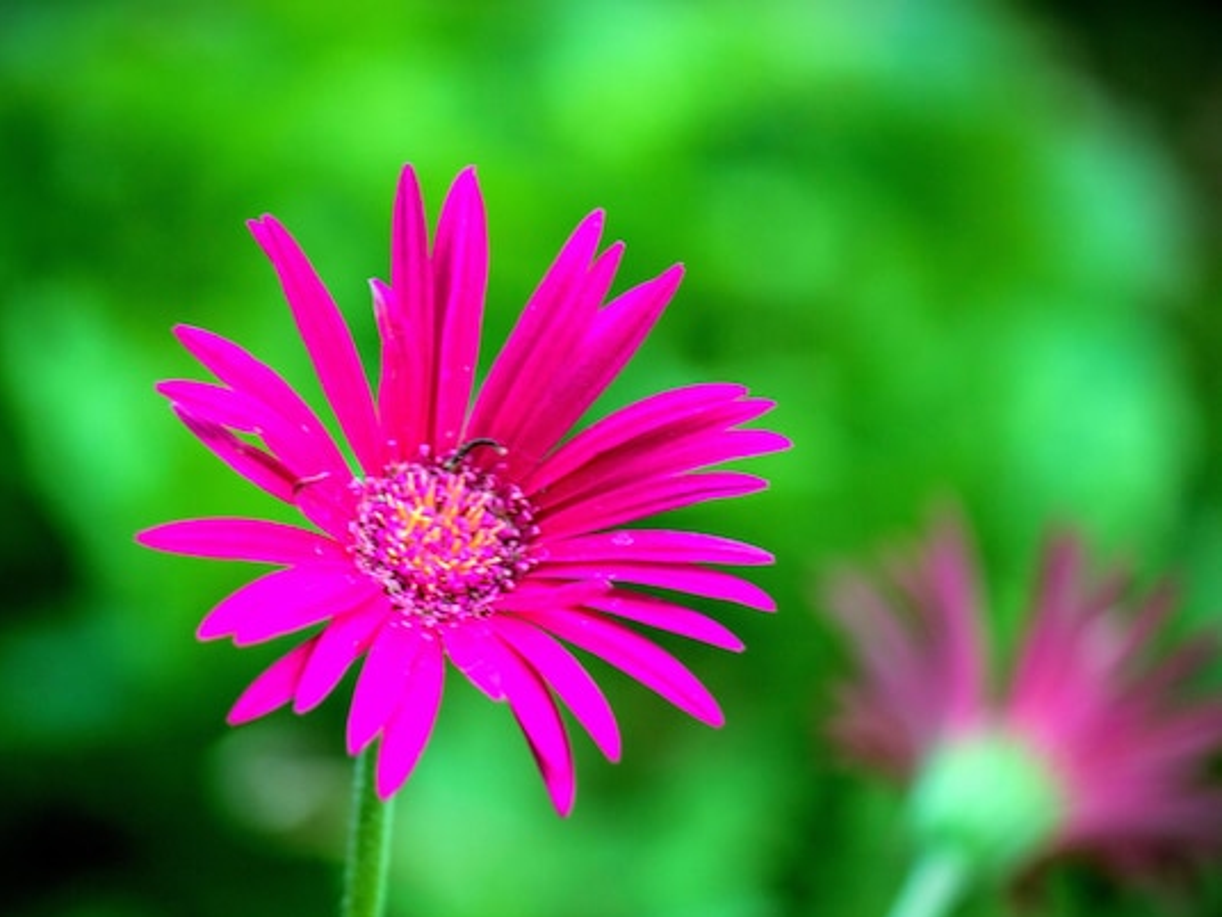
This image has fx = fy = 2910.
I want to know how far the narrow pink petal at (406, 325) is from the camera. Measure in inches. 14.1 inches
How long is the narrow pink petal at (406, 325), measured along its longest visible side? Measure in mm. 36 millimeters
